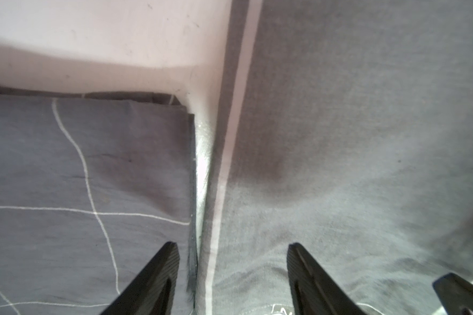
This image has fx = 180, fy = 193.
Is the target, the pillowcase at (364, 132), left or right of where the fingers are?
Right.
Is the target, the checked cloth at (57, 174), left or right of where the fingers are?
Left.
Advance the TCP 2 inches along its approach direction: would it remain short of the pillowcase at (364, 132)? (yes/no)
No.
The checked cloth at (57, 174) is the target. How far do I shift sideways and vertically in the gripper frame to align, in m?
Left 0.092 metres, up 0.035 metres.
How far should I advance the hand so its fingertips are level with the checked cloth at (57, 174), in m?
0.018 metres.
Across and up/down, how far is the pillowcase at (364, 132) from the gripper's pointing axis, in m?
Right 0.064 metres, up 0.057 metres.
